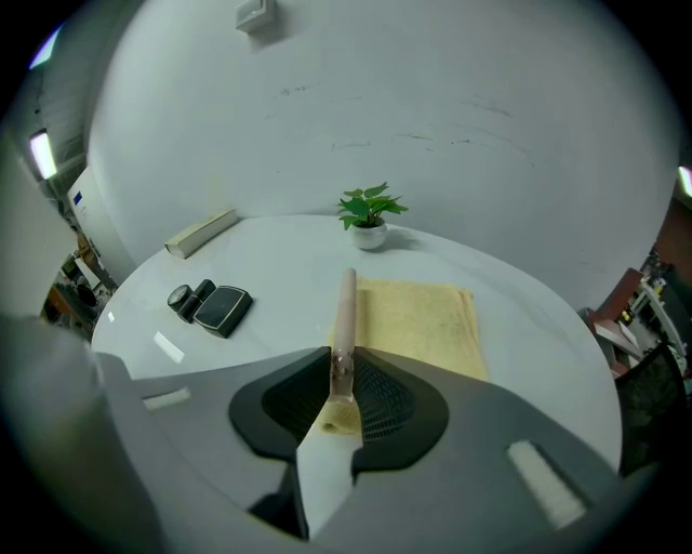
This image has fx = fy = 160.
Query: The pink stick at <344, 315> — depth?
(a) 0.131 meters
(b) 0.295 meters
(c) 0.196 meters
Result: a
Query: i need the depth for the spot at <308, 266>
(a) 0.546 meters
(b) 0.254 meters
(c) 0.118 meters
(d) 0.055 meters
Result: b
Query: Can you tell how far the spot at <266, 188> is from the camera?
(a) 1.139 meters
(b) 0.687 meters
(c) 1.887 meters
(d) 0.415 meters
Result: d
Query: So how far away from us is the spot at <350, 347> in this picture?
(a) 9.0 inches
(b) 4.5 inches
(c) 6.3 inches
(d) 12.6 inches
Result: b
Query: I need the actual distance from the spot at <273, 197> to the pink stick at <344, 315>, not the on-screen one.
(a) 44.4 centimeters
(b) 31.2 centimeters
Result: a
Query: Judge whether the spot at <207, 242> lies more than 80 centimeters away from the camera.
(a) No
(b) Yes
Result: a
